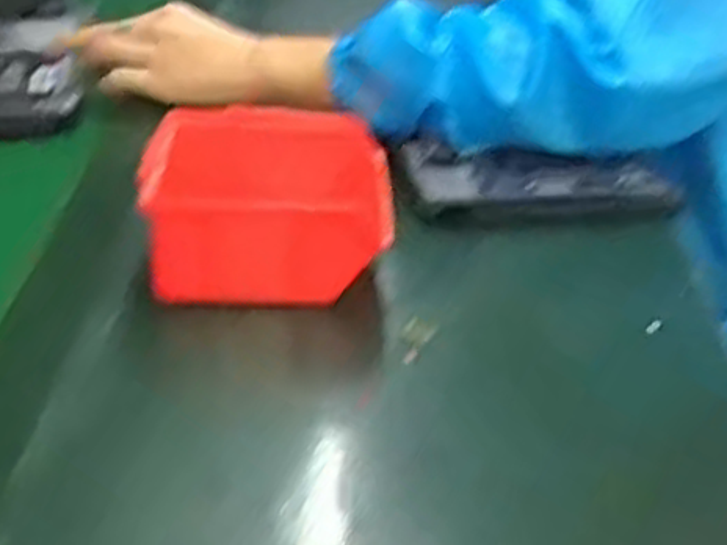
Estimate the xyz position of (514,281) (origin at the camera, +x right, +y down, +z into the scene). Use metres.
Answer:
(0.087, 0.005, 0.608)

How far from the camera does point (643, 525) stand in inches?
18.02

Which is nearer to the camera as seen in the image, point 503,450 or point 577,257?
point 503,450

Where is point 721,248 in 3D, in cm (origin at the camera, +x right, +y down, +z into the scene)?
(28.7, -2.0, 84.4)

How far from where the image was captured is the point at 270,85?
781 millimetres

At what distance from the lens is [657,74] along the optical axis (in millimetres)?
681

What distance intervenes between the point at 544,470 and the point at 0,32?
680 mm

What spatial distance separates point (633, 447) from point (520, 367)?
0.078m

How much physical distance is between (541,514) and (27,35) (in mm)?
664

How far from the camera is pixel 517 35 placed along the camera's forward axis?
0.720 metres

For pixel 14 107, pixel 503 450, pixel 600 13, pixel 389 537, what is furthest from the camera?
pixel 14 107

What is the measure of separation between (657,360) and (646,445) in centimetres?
7.9

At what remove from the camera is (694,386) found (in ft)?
1.806

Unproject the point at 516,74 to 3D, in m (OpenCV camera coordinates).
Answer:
(0.102, -0.132, 0.700)

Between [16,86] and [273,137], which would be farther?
[16,86]

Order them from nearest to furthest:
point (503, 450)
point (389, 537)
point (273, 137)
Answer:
point (389, 537) < point (503, 450) < point (273, 137)

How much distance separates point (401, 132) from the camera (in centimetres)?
73.4

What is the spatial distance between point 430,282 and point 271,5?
2.415 feet

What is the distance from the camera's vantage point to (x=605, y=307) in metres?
0.602

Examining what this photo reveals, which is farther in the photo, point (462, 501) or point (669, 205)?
point (669, 205)

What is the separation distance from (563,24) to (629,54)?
0.048 m

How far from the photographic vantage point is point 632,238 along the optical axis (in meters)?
0.657

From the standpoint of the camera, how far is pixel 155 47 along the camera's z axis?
0.811 metres
